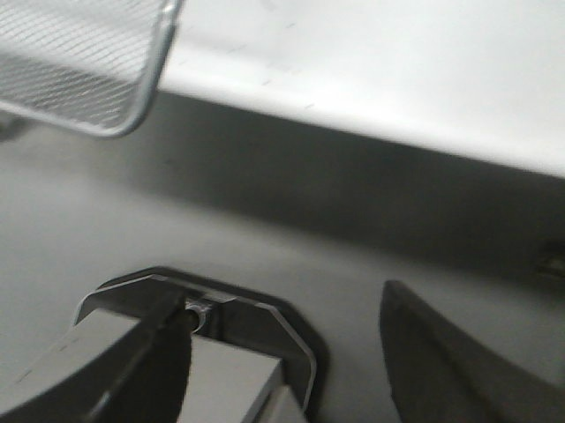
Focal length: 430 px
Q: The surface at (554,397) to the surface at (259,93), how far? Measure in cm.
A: 24.3 centimetres.
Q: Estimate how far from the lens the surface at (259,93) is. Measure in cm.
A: 27.9 centimetres.
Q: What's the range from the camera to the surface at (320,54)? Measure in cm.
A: 27.4 centimetres.
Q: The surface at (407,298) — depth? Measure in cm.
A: 10.1 centimetres.
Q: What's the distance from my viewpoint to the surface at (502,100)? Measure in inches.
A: 10.1 inches.
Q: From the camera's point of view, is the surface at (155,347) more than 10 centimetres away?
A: No.
